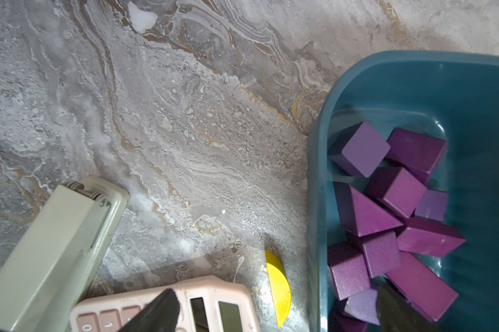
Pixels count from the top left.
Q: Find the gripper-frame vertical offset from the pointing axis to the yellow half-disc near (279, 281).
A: 4.8 centimeters down
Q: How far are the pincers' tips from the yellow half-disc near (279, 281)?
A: 6.5 centimeters
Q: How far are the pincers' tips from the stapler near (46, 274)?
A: 13.9 centimeters
